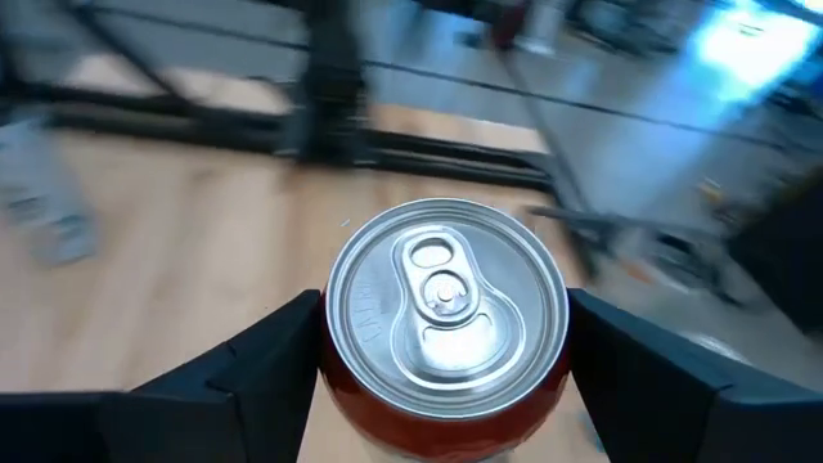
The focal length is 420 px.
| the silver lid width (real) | 2.1in. |
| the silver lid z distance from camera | 3.7in. |
